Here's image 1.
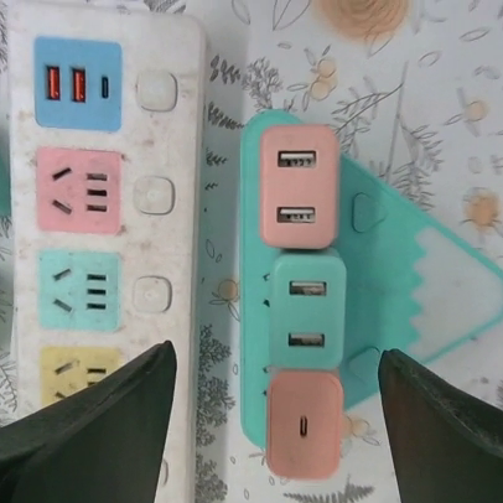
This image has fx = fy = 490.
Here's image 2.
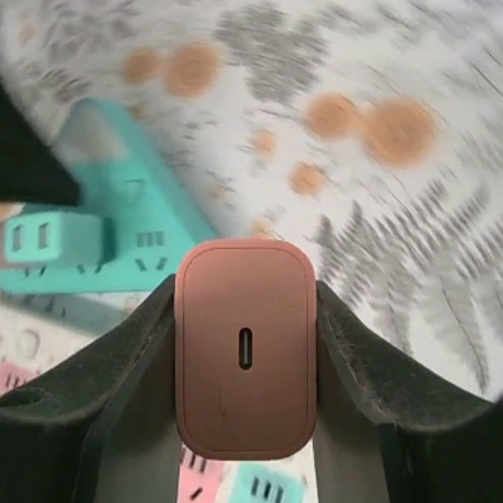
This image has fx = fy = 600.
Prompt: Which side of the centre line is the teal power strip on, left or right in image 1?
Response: Right

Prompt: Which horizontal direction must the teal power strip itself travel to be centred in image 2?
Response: Right

